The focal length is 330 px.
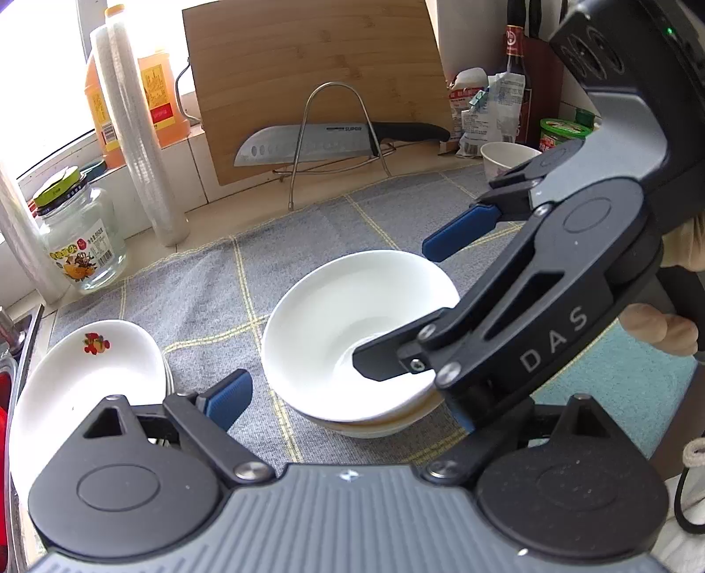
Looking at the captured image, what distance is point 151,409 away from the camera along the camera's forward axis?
0.292 feet

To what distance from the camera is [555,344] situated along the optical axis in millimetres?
67

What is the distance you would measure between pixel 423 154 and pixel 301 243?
0.296m

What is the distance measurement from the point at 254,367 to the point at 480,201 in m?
0.197

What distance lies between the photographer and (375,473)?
0.188 feet

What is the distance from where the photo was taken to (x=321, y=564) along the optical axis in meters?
0.035

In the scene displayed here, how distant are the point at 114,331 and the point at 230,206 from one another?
0.265m

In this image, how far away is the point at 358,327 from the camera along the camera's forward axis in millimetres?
200

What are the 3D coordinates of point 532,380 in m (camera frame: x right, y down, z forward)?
(0.045, 0.020, 0.069)

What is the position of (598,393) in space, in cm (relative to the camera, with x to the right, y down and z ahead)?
(19.3, 7.4, 19.1)

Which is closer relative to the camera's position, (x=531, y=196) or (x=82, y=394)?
(x=531, y=196)

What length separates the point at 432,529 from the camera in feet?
0.136

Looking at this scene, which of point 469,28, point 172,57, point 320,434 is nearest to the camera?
point 320,434

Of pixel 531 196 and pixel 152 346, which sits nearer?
pixel 531 196

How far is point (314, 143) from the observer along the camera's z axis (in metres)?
0.376

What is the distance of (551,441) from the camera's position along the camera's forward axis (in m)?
0.061

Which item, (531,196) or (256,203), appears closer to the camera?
(531,196)

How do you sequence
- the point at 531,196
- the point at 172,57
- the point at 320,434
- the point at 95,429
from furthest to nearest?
the point at 172,57 > the point at 320,434 > the point at 531,196 > the point at 95,429

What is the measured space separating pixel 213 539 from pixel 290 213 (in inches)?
15.27

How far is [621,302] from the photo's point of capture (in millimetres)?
61

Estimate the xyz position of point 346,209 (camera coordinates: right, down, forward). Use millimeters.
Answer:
(-2, -107, 392)

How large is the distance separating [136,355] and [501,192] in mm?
280

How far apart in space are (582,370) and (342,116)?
386mm
